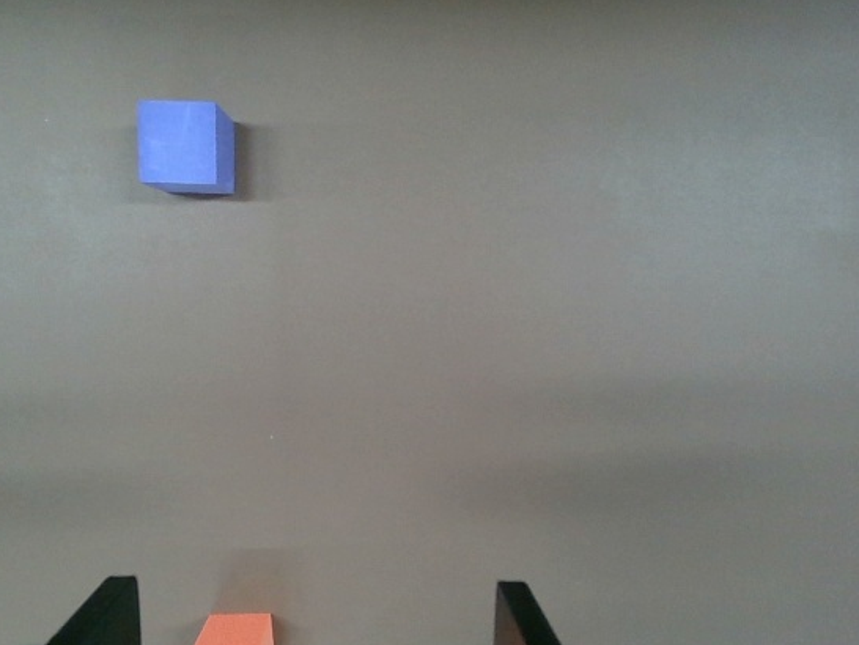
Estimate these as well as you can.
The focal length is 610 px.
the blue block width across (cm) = 7.2
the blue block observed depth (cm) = 45.2
